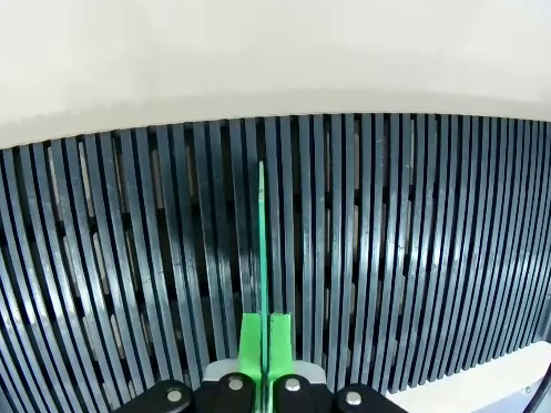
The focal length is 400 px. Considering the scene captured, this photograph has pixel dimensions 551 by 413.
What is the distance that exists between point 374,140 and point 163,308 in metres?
0.132

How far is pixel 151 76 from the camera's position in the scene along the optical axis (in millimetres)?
177

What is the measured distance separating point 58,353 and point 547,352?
16.56 inches

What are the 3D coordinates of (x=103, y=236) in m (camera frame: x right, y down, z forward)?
(-0.078, 0.013, 0.168)

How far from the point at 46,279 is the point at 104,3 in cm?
13.6

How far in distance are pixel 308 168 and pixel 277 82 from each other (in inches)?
1.88

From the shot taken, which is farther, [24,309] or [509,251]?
[509,251]

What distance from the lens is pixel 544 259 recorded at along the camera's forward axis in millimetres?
245

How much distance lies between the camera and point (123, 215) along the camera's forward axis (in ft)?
0.564

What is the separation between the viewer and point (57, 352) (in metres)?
0.175

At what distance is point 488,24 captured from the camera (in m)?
0.212

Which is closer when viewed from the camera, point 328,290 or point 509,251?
point 328,290

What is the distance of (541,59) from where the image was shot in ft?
0.750

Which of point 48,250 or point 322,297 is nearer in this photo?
point 48,250

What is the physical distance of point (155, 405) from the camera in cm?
9.0

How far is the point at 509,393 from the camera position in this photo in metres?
0.318

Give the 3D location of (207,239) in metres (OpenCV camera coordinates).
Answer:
(-0.031, 0.015, 0.181)
